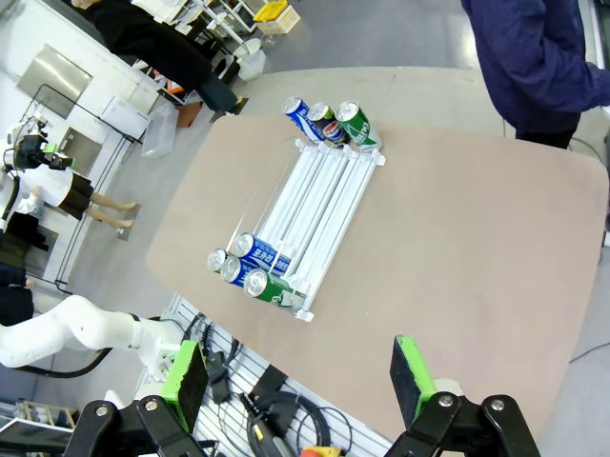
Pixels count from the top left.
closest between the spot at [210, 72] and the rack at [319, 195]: The rack at [319, 195]
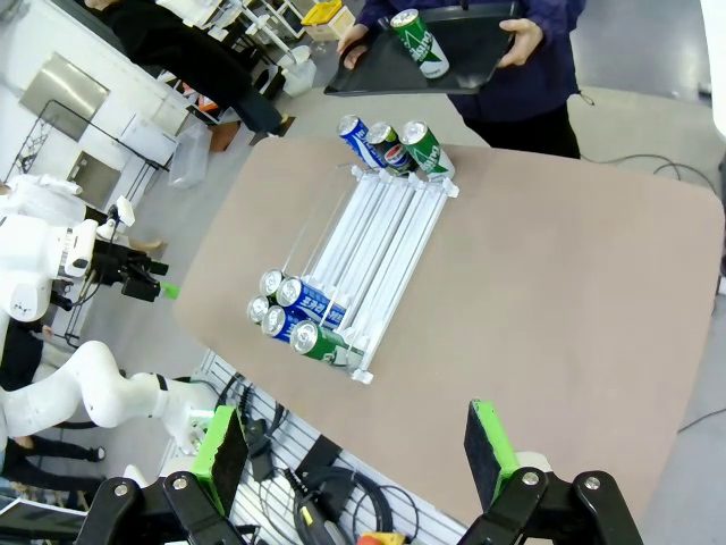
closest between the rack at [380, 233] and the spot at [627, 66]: The rack at [380, 233]
